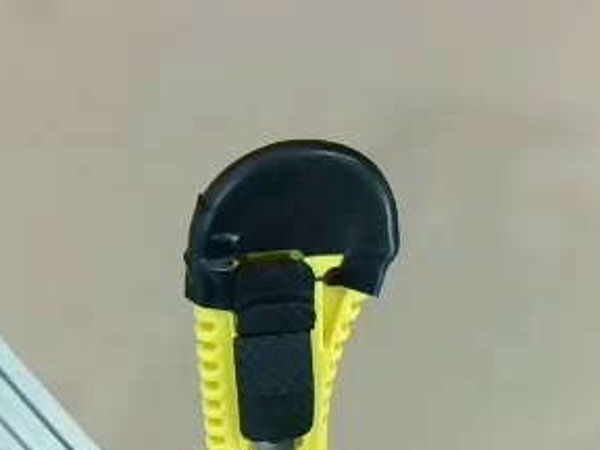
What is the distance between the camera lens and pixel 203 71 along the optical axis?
337 millimetres

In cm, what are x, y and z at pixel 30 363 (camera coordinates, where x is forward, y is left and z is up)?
(38.0, 14.3, -7.2)

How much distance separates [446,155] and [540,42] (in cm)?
6.9

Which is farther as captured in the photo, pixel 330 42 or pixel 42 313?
pixel 42 313

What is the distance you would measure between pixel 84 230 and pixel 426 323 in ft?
0.573

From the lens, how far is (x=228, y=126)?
344mm

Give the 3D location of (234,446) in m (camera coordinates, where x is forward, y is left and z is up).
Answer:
(0.133, 0.012, -0.040)

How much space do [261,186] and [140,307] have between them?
26.2 centimetres

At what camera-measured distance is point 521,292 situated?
365mm

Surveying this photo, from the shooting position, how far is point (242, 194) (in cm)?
12.4

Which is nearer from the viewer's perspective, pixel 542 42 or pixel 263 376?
pixel 263 376

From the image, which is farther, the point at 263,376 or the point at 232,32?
the point at 232,32

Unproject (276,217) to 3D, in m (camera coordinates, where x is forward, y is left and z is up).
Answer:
(0.127, 0.004, 0.001)

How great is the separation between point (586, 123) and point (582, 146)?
1.1 centimetres

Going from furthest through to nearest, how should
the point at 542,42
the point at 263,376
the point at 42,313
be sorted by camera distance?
the point at 42,313 > the point at 542,42 > the point at 263,376

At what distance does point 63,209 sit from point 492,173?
206mm

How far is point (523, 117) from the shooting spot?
1.116ft

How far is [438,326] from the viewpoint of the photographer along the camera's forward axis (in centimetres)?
37.1

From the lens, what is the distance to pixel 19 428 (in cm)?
54.1

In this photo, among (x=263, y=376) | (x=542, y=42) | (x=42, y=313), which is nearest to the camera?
(x=263, y=376)

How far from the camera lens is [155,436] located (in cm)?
39.2

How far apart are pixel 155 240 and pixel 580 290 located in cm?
21.3

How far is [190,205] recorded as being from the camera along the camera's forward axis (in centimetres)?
35.6
